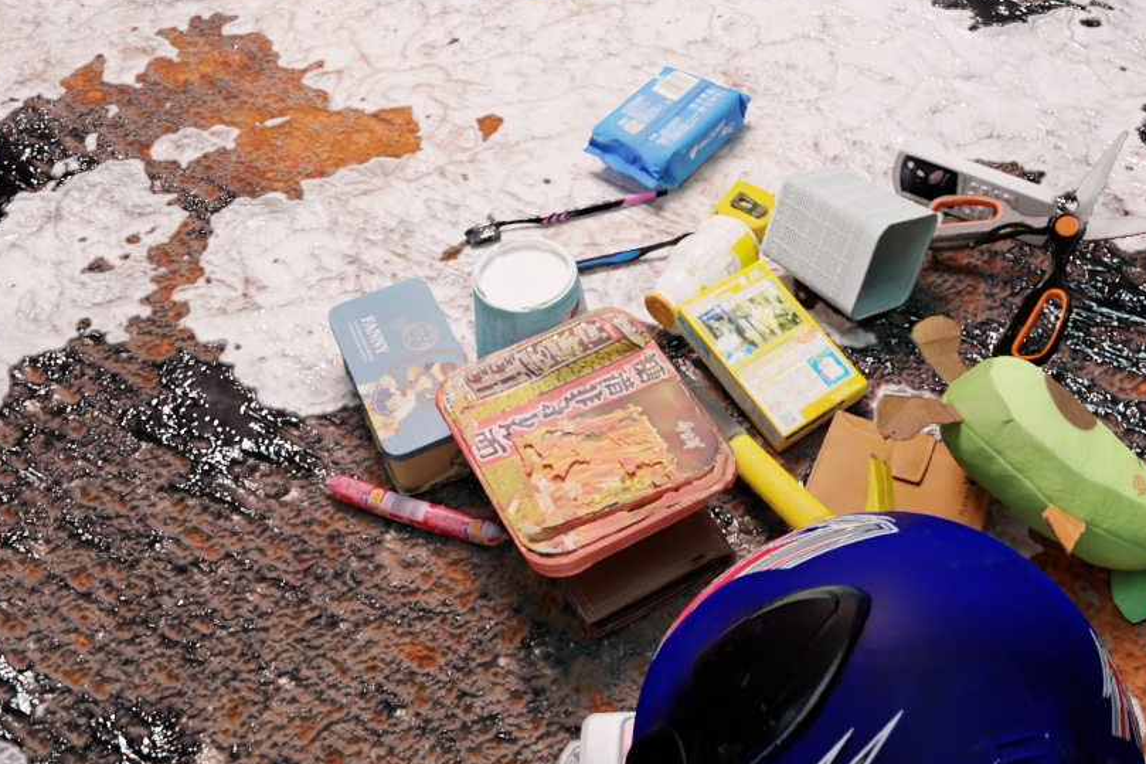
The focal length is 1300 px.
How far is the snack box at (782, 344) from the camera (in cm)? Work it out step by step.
Endpoints: (713, 285), (825, 420)
Actual span ≈ 13.9 cm
Span in pixels = √((825 - 713)² + (420 - 285)²) = 175 px
Distance = focal length × actual span / span in pixels = 1300 × 13.9 / 175 = 103.3 cm
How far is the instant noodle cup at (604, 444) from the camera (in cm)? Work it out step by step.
Endpoints: (482, 489), (685, 380)
Actual span ≈ 16.3 cm
Span in pixels = √((685 - 482)² + (489 - 380)²) = 230 px
Distance = focal length × actual span / span in pixels = 1300 × 16.3 / 230 = 92.1 cm
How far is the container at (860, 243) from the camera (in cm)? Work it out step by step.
Endpoints: (775, 206), (917, 277)
Actual span ≈ 13.3 cm
Span in pixels = √((917 - 775)² + (277 - 206)²) = 159 px
Distance = focal length × actual span / span in pixels = 1300 × 13.3 / 159 = 108.7 cm
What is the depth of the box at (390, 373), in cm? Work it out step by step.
Endpoints: (375, 291), (450, 482)
Actual span ≈ 16.1 cm
Span in pixels = √((450 - 375)² + (482 - 291)²) = 205 px
Distance = focal length × actual span / span in pixels = 1300 × 16.1 / 205 = 102.1 cm
